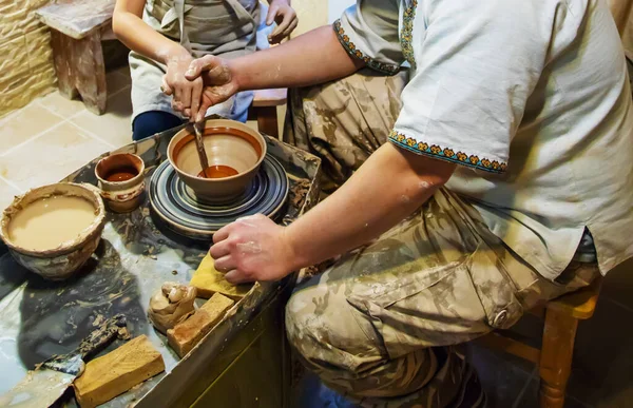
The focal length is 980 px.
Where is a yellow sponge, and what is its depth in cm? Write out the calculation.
Location: (215, 282)
Edge pixels: (194, 273), (245, 295)
Size in the image = sqrt((245 - 194)^2 + (295 - 273)^2) = 56 px
Physical size ≈ 8.7 cm
Depth = focal length * physical size / size in the image = 980 * 8.7 / 56 = 152.2 cm
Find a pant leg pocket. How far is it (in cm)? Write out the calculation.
Location: (440, 303)
Edge pixels: (368, 317), (514, 288)
Size in the image = sqrt((514 - 368)^2 + (317 - 288)^2) = 149 px
Physical size ≈ 22.9 cm
Depth = focal length * physical size / size in the image = 980 * 22.9 / 149 = 150.6 cm
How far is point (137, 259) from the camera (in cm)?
160.6
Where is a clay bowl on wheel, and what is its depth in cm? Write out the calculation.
Location: (222, 157)
Edge pixels: (174, 168), (265, 149)
Size in the image = sqrt((265 - 174)^2 + (168 - 149)^2) = 93 px
Physical size ≈ 16.3 cm
Depth = focal length * physical size / size in the image = 980 * 16.3 / 93 = 171.8 cm
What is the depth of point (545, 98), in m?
1.385
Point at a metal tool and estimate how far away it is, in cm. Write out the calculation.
Location: (200, 147)
Edge pixels: (197, 122), (206, 177)
Size in the image = sqrt((206 - 197)^2 + (177 - 122)^2) = 56 px
Physical size ≈ 9.8 cm
Depth = focal length * physical size / size in the image = 980 * 9.8 / 56 = 171.5 cm
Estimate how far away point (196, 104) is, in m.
1.719
